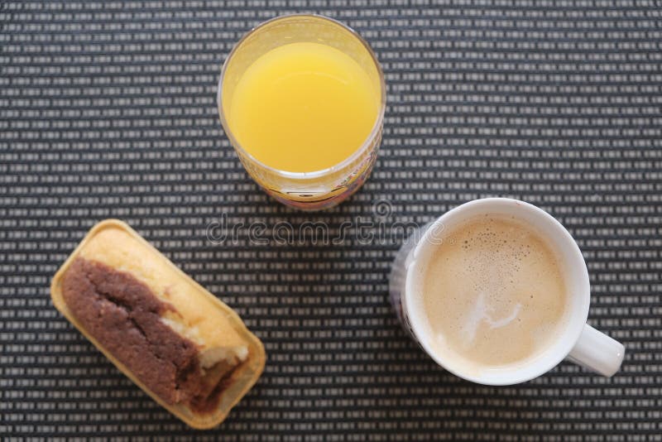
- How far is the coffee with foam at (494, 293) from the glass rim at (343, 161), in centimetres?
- ~9.1cm
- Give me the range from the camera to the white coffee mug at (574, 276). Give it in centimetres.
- ~38.9cm
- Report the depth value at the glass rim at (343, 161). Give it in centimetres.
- ~38.1cm
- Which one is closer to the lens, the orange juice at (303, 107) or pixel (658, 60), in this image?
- the orange juice at (303, 107)
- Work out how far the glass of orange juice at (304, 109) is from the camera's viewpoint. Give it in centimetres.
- ~40.4cm
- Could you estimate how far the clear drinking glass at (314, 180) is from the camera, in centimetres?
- ~38.5cm
